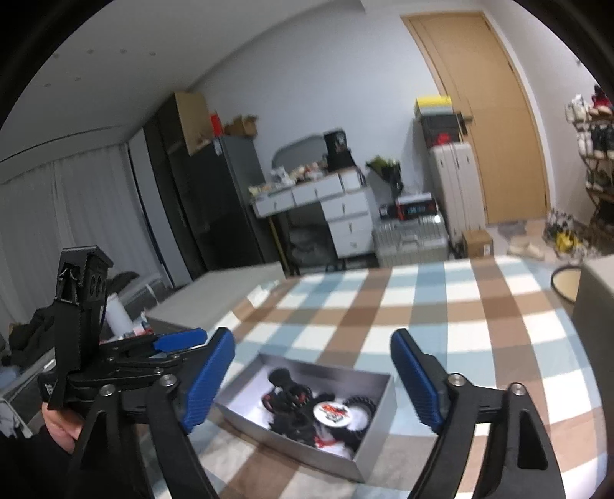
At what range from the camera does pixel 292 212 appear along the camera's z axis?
2.296 metres

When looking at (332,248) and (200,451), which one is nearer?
(200,451)

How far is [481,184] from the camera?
1.568 m

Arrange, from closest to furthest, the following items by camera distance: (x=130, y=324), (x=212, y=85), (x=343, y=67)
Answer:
(x=130, y=324), (x=343, y=67), (x=212, y=85)

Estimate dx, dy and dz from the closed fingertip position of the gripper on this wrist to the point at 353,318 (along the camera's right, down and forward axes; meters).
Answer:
(0.072, 0.058, 0.292)

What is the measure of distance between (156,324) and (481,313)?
2.789 feet

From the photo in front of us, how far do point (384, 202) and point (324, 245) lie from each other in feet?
2.114

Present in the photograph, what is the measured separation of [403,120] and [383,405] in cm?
208.3

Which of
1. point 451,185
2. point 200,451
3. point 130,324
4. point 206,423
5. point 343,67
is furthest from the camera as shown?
point 343,67

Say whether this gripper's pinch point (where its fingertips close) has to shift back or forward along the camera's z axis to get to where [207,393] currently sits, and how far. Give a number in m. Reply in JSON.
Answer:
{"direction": "back", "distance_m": 0.054}

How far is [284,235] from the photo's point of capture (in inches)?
89.57

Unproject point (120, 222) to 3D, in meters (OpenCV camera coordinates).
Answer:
(-2.704, -0.613, 2.454)

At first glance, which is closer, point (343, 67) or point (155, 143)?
point (343, 67)

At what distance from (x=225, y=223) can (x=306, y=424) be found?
2.155m

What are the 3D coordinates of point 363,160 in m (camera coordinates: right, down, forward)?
(0.436, -0.922, 1.885)

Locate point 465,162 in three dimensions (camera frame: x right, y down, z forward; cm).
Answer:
(96.6, -66.2, 117.4)

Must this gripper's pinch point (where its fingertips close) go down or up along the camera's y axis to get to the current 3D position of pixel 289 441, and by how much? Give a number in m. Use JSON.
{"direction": "down", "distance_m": 0.111}

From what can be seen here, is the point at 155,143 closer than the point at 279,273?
No

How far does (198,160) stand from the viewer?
6.300 ft

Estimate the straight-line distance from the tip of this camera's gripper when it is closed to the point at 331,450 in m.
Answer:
0.164

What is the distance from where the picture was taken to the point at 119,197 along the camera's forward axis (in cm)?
241.5

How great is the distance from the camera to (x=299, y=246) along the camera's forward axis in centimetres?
207.2

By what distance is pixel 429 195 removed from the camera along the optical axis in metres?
1.244

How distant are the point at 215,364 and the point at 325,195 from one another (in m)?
1.684

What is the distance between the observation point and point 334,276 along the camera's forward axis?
63.2 cm

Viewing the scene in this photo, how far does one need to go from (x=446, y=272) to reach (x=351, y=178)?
4.337ft

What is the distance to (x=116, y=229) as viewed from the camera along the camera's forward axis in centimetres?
241.4
